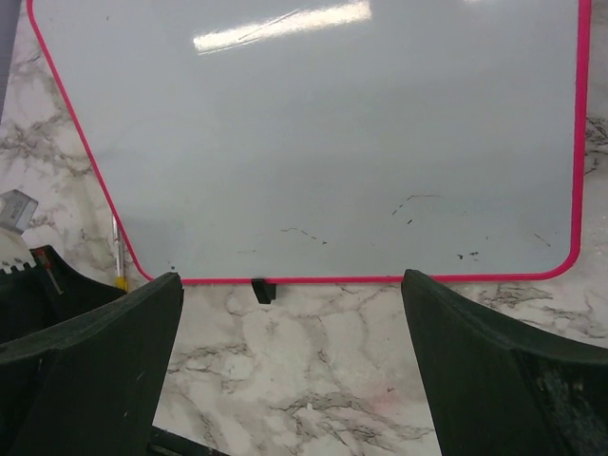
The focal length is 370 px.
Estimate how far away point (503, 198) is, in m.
0.260
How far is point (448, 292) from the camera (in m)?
0.113
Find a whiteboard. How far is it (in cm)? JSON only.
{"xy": [279, 140], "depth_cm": 30.0}
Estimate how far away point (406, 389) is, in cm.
33.0
